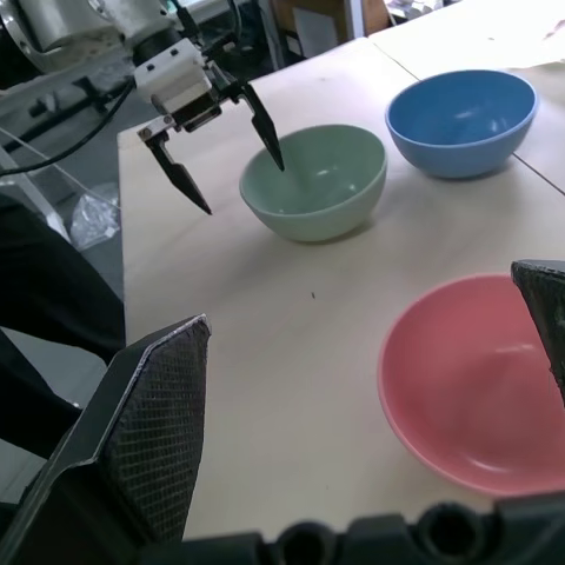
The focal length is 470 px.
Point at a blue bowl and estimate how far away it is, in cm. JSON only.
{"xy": [457, 124], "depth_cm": 47.2}
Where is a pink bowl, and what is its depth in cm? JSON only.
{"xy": [470, 397], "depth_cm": 27.6}
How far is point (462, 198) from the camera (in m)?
0.406
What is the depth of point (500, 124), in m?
0.447
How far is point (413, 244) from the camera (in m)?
0.381
